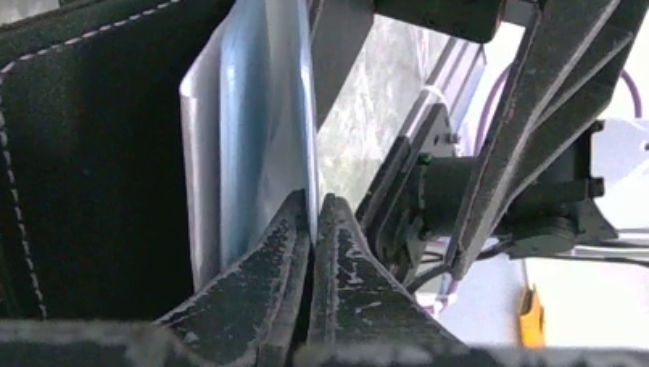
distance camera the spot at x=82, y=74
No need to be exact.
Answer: 120 mm.
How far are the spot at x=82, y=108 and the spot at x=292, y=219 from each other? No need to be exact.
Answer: About 41 mm.
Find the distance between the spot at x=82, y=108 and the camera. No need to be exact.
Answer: The camera is 122 mm from the spot at x=82, y=108.
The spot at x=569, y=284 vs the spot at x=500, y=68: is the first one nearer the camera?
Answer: nope
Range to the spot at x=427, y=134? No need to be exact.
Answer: 567 mm, roughly.
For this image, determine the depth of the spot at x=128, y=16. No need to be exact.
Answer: I'd estimate 123 mm.
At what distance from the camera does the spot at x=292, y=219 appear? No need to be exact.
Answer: About 123 mm from the camera.
